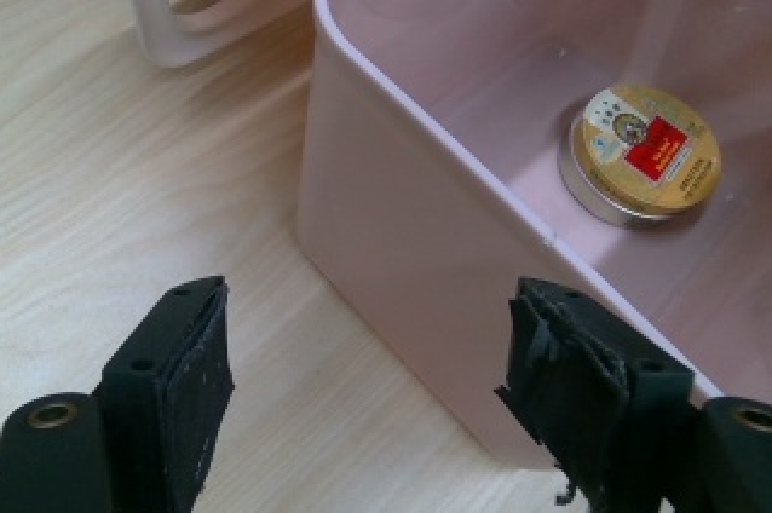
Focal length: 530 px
To group a napkin with the round gold candy tin at <637, 156>, which side of the photo, right or left, should it be placed on?
Right.
With 12 o'clock as straight ahead, which is closer to the direction of the round gold candy tin at <637, 156> for a viewer at the camera looking where it looks: 3 o'clock or 9 o'clock?
3 o'clock.
